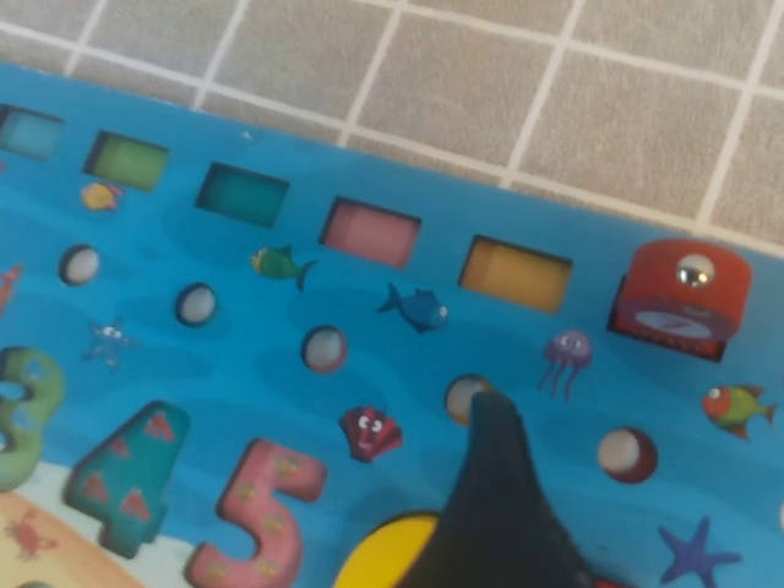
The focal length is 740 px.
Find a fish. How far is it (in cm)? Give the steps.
Pixel: (728, 404)
Edge pixels: (718, 426), (761, 387)
Size in the image = √((761 − 718)² + (426 − 387)²) = 58 px
Physical size ≈ 1.3 cm
Distance from the camera = focal length × physical size ÷ size in the image = 740 × 1.3 ÷ 58 = 16.6 cm
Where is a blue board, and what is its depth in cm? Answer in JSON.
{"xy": [233, 379], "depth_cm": 19.2}
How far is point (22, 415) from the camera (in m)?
0.21
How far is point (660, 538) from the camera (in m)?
0.16
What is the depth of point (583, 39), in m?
0.20
